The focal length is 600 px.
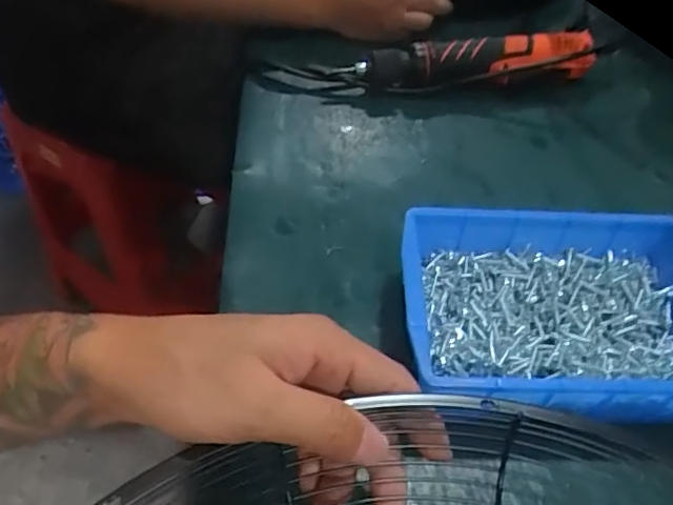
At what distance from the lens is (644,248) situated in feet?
1.422

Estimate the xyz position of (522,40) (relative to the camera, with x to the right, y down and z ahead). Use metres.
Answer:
(0.179, -0.204, 0.580)

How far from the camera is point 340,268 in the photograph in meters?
0.454

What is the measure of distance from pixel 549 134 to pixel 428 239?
0.241 m

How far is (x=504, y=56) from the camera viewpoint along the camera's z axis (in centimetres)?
57.5

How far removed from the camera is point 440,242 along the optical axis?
423mm

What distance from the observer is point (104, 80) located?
70.8cm

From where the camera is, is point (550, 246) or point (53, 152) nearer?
point (550, 246)

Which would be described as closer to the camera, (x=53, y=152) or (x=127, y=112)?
(x=127, y=112)

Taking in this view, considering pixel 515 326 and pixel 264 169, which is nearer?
pixel 515 326

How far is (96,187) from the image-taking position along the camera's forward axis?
36.57 inches

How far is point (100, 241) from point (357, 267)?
0.708 meters

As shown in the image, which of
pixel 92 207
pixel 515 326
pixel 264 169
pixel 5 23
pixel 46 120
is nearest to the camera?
pixel 515 326

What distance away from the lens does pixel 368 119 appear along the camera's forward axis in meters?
0.556

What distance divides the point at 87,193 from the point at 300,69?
518 mm

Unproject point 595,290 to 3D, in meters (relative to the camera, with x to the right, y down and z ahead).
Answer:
(0.179, 0.027, 0.417)

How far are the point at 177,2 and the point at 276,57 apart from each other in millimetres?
220

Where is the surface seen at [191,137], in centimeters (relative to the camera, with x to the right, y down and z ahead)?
(-18.5, -14.7, 77.0)

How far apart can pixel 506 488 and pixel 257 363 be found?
0.630 feet

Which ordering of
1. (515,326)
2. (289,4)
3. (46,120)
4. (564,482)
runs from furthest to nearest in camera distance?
(46,120), (289,4), (515,326), (564,482)

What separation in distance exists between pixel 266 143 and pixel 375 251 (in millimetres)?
145

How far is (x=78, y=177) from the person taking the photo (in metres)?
0.929

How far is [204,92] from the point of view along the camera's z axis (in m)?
0.682
